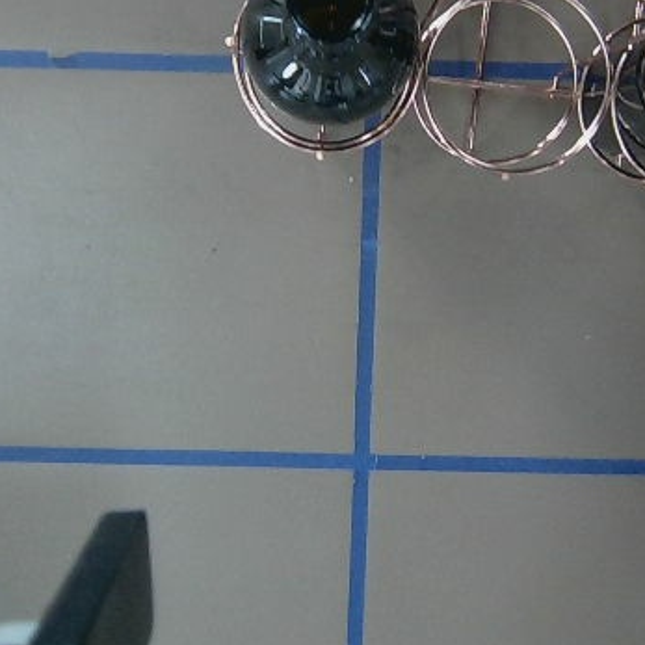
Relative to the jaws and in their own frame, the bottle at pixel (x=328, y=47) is 17 mm to the left, 97 mm up and 101 mm forward.
